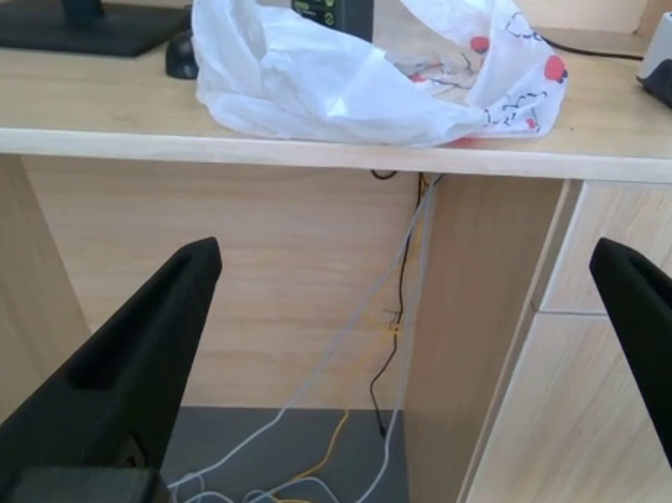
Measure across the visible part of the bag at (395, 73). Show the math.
Actual span: about 28.8 cm
Edges: (199, 73), (565, 73)
Span in pixels = 565 - 199 = 366 px
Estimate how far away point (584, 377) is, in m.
0.479
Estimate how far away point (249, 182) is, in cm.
84.3
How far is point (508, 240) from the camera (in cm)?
46.8
